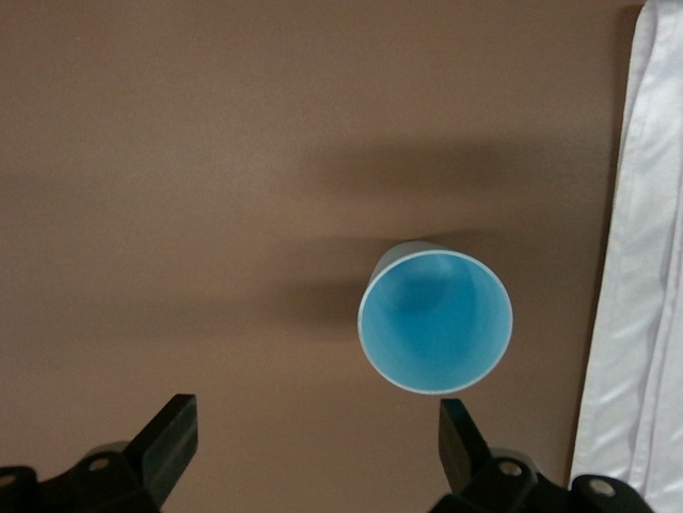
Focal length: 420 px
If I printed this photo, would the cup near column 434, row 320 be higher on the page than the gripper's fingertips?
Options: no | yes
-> yes
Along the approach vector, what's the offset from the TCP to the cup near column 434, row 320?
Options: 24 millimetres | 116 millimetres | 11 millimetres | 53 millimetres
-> 116 millimetres
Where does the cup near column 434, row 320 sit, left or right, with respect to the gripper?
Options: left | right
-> right
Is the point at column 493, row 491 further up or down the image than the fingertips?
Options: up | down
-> down
